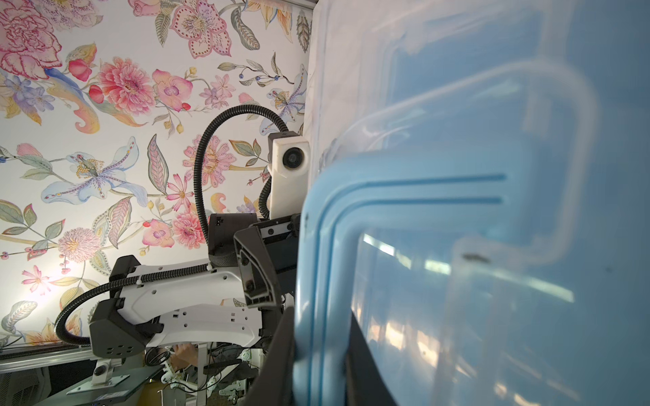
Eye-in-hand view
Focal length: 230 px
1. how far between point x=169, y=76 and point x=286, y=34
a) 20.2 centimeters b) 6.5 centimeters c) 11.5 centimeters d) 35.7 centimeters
d
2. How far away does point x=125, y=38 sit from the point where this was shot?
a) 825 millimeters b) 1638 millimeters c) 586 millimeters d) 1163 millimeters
c
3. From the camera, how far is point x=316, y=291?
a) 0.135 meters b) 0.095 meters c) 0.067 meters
c
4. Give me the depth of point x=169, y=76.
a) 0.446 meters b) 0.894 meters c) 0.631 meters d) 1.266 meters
c
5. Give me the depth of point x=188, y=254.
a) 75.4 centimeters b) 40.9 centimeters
a
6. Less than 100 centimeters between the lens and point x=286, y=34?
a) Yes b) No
a
